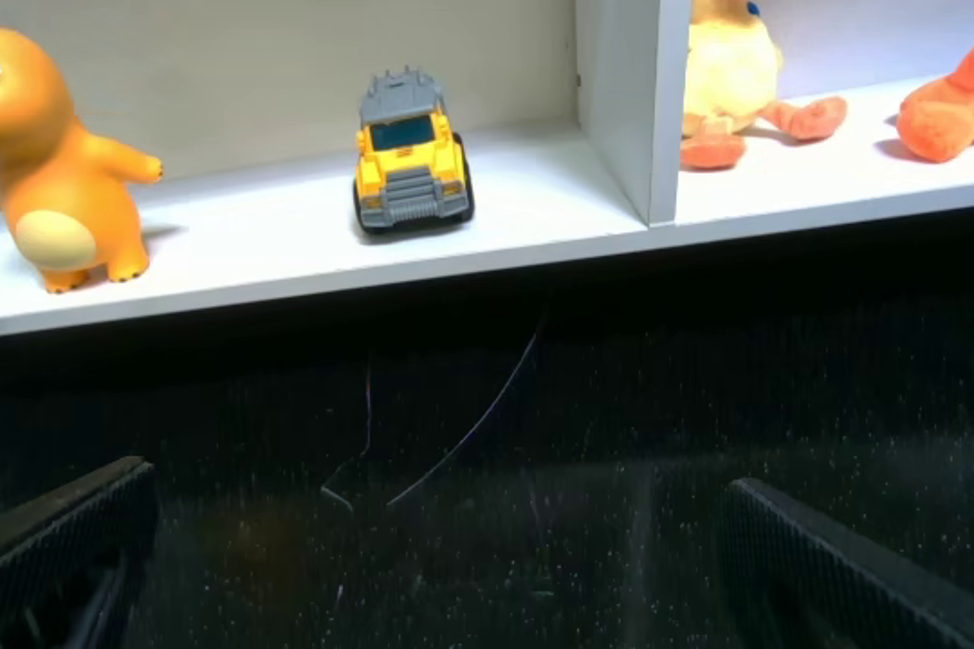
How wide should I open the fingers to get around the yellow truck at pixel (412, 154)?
~0.057 m.
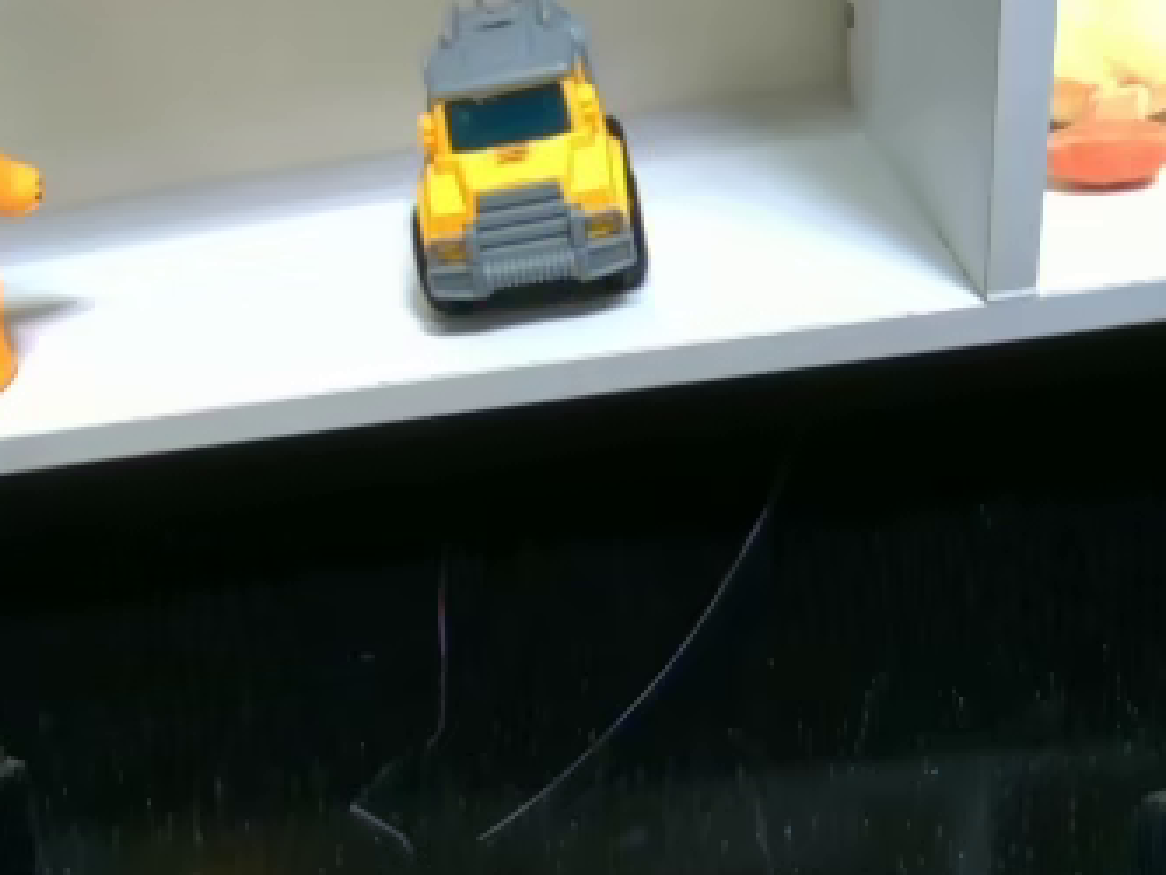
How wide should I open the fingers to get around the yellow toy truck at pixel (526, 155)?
~0.057 m.
